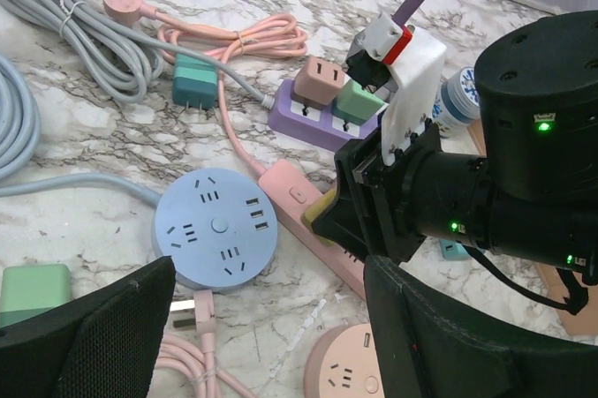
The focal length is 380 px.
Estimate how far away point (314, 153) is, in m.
0.431
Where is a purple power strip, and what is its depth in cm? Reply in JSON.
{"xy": [314, 131], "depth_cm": 41.0}
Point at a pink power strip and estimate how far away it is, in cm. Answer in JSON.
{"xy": [291, 191], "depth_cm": 36.9}
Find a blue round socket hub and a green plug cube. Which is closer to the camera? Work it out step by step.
Blue round socket hub: at (215, 218), depth ≈ 33.1 cm
Green plug cube: at (35, 286), depth ≈ 26.9 cm
Compare the depths: 26.9 < 33.1
Closer to the camera: green plug cube
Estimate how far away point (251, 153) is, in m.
0.400
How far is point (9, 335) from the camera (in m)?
0.073
